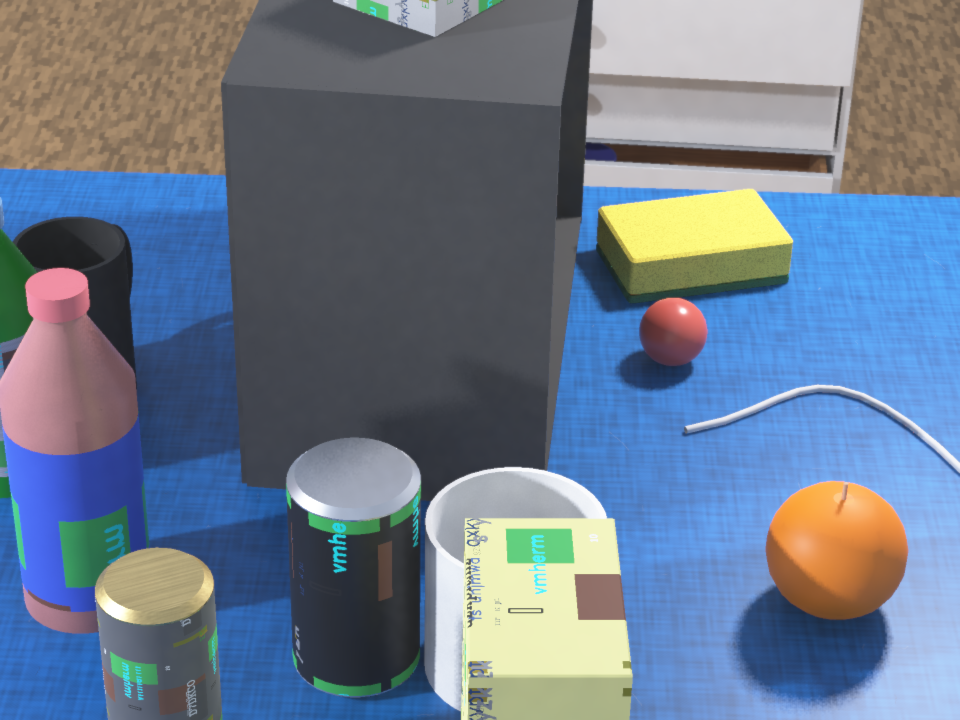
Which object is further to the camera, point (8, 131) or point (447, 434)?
point (8, 131)

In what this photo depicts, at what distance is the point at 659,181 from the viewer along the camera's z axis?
2714 mm

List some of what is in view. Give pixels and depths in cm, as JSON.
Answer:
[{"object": "can", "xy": [354, 566], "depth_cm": 105.1}, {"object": "sponge", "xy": [693, 245], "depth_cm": 142.1}]

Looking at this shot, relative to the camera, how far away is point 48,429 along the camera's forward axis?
42.06 inches

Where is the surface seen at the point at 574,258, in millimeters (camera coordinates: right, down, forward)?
(64, -69, 1461)

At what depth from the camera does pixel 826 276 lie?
1457 mm

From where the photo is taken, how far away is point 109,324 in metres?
1.28

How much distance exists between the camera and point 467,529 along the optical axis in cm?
93.8

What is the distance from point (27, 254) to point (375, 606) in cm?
36.2

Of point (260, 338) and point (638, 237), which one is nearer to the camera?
point (260, 338)

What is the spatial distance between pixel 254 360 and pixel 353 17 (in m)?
0.20

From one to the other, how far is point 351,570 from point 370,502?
0.122 feet

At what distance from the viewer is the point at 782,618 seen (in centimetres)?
116.3

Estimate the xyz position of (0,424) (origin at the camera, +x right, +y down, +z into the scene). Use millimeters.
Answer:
(-268, 36, 1209)

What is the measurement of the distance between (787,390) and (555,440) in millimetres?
156

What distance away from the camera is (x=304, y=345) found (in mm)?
1192

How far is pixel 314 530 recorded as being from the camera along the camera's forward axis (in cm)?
104.6
